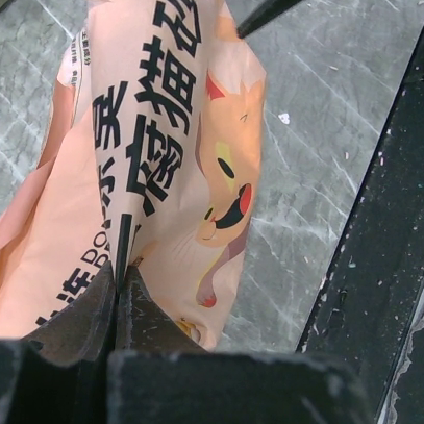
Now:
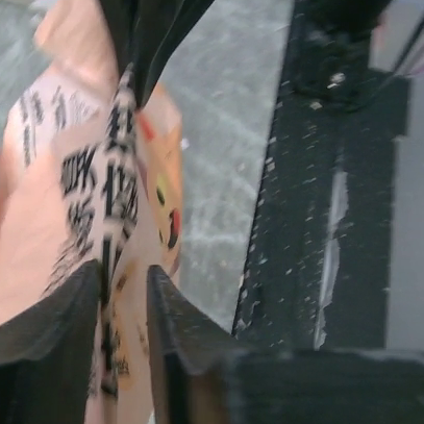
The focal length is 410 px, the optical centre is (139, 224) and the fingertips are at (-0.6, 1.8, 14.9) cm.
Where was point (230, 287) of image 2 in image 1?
[309, 286]
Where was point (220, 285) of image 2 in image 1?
[298, 283]
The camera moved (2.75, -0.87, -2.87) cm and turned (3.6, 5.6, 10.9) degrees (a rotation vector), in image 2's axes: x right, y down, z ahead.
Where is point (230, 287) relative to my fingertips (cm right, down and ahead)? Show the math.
In image 1: (309, 286)
Lens distortion: small
With the camera's turn undone = (309, 286) rotated by (-3.6, -5.6, -10.9) degrees = (276, 281)
Shift in x = 276 - 230 = 46 px
Pixels from centre = 276 - 139 = 137 px
Depth = (focal length * move right - pixels from centre * move ahead) / shift = (410 * 2.75 - 137 * (-2.87)) / 46 = (1127.5 - (-393.19)) / 46 = 1520.69 / 46 = 33.1 cm
Right of the camera = (x - centre x) * depth / focal length = (230 - 139) * 33.1 / 410 = 7.3 cm
Down from the camera = (y - centre y) * depth / focal length = (287 - 224) * 33.1 / 410 = 5.1 cm
From the fingertips = (right, down, depth) - fingertips = (7.3, 5.1, 33.1) - (-0.6, 1.8, 14.9) = (7.9, 3.3, 18.2) cm
Between the fingers? no
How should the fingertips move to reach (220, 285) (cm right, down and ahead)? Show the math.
In image 1: (298, 283)
Lens distortion: small
With the camera's turn undone = (298, 283) rotated by (-3.6, -5.6, -10.9) degrees = (265, 280)
Shift in x = 265 - 220 = 45 px
Pixels from centre = 265 - 139 = 126 px
Depth = (focal length * move right - pixels from centre * move ahead) / shift = (410 * 2.75 - 126 * (-2.87)) / 45 = (1127.5 - (-361.62)) / 45 = 1489.12 / 45 = 33.1 cm
Right of the camera = (x - centre x) * depth / focal length = (220 - 139) * 33.1 / 410 = 6.5 cm
Down from the camera = (y - centre y) * depth / focal length = (285 - 224) * 33.1 / 410 = 4.9 cm
From the fingertips = (right, down, depth) - fingertips = (6.5, 4.9, 33.1) - (-0.6, 1.8, 14.9) = (7.1, 3.1, 18.2) cm
Between the fingers? no
